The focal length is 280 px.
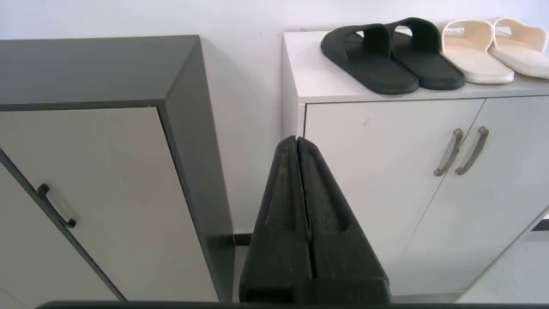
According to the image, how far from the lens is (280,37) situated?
59.5cm

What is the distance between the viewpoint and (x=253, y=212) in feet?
3.16

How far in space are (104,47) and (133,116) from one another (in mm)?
253

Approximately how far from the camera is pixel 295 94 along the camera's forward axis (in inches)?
15.85

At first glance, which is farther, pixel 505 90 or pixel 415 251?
pixel 415 251

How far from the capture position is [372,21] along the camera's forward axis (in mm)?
586

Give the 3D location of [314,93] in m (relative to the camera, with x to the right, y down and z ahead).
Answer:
(0.055, -0.085, 0.372)

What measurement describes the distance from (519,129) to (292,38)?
0.41 meters

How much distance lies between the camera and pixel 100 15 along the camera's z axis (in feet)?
1.81

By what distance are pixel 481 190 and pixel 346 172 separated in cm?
26.6

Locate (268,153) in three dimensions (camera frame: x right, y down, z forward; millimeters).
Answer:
(-12, -15, 794)

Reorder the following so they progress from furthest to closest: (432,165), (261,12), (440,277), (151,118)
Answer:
1. (440,277)
2. (261,12)
3. (432,165)
4. (151,118)

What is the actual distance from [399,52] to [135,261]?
64.9 centimetres

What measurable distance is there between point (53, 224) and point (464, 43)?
2.581ft

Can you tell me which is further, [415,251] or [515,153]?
[415,251]

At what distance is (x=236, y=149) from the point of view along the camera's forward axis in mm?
790

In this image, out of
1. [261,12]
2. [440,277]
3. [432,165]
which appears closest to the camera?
[432,165]

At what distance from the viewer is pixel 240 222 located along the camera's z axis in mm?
998

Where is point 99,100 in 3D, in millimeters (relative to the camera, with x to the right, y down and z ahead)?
(-220, -74, 359)

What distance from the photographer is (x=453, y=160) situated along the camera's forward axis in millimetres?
446

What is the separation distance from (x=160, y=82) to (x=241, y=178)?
1.634ft

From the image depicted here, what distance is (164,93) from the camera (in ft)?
1.21
